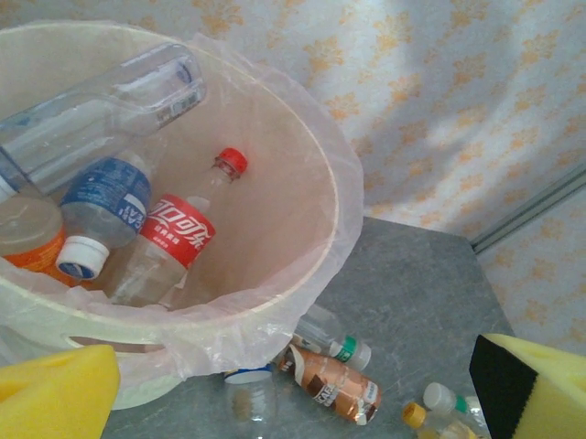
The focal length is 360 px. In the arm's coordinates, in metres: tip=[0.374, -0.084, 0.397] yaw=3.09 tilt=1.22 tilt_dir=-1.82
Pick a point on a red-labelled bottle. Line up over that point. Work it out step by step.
Red-labelled bottle: at (179, 233)
Where the gripper would land: below the picture
Offset right in the picture ≈ -0.019 m
Offset up in the picture ≈ 0.162 m
Picture right, in the arm's axes = (cos(yaw), sin(yaw)) = (cos(3.09), sin(3.09)) = (-0.999, 0.052)
Picture up, in the arm's axes = (-sin(yaw), cos(yaw)) = (-0.052, -0.999)
Move = offset right * picture right + offset up * picture up = -0.019 * (-0.999, 0.052) + 0.162 * (-0.052, -0.999) = (0.011, -0.163) m
New position = tip + move = (0.374, -0.084) + (0.011, -0.163) = (0.385, -0.247) m
Distance to move = sqrt(0.011^2 + (-0.163)^2) = 0.163 m
Already lined up (within 0.02 m)? 0.163 >= 0.02, so no
